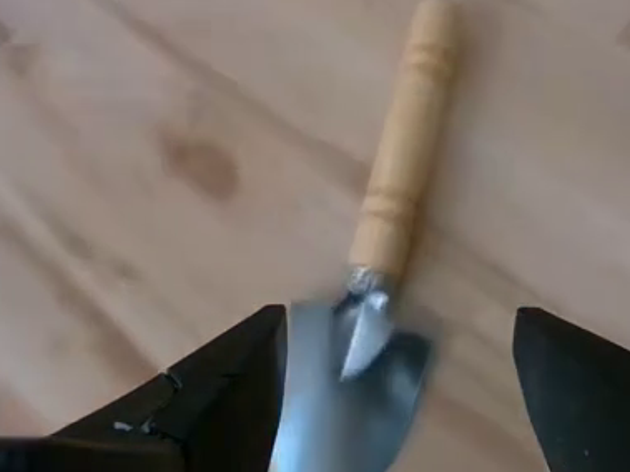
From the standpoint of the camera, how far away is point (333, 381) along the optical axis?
174mm

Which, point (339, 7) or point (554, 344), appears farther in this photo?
point (339, 7)

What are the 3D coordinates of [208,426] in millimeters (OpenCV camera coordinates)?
(-12, 22, 63)

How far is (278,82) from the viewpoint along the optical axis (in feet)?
0.68

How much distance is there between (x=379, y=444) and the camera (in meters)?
0.17

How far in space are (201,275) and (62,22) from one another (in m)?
0.14

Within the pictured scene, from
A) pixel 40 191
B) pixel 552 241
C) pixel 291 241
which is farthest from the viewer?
pixel 40 191

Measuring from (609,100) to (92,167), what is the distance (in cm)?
19.4

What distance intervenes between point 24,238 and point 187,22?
10.9cm

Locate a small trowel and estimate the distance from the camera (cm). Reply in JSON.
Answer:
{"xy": [366, 366], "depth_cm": 17.3}

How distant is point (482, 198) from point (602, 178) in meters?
0.04

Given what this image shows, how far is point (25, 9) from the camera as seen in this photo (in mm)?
255

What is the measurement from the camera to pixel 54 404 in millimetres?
203

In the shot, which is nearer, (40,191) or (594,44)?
(594,44)

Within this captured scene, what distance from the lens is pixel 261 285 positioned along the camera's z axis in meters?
0.19

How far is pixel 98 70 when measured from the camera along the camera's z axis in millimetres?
234

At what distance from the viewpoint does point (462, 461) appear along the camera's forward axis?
0.16 metres

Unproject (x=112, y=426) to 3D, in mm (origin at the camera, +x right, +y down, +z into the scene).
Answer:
(-23, 22, 63)
